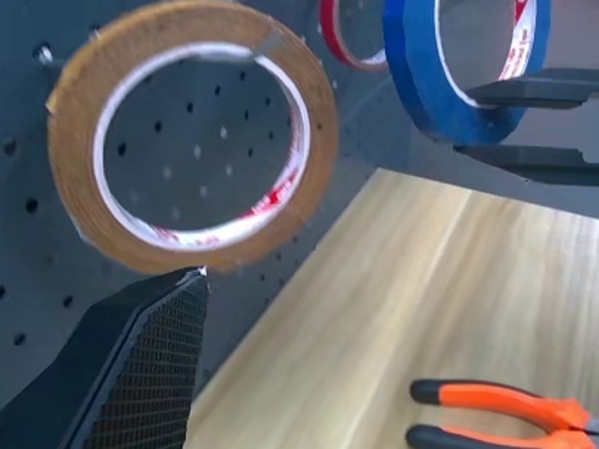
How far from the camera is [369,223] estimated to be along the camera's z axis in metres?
0.51

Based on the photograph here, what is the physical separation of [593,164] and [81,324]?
8.66 inches

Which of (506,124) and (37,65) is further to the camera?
(506,124)

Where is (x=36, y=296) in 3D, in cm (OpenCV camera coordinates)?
(-10.0, 2.7, 23.2)

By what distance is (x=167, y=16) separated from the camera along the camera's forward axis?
0.602ft

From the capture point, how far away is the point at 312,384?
0.37m

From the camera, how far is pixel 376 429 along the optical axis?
339 millimetres

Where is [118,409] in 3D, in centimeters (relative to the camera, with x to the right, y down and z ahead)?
(-2.0, 2.1, 6.8)

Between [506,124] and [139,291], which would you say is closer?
[139,291]

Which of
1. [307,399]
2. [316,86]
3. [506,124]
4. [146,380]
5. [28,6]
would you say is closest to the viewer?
[146,380]

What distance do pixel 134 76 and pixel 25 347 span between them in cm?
11.9

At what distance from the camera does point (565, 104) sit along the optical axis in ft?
0.78

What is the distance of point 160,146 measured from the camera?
0.27 meters

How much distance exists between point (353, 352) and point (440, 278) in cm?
10.0

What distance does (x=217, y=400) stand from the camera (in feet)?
1.20

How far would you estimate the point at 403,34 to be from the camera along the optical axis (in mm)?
206

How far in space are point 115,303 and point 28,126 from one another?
0.15m

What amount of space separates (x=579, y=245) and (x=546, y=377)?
0.15 metres

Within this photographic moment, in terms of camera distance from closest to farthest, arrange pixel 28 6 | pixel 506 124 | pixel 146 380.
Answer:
pixel 146 380 < pixel 28 6 < pixel 506 124

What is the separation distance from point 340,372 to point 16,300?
8.25 inches

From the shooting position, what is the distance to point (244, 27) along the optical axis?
19.4 centimetres

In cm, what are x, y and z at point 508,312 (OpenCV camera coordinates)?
(15.1, 6.4, 40.9)

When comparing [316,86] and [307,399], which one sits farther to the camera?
[307,399]
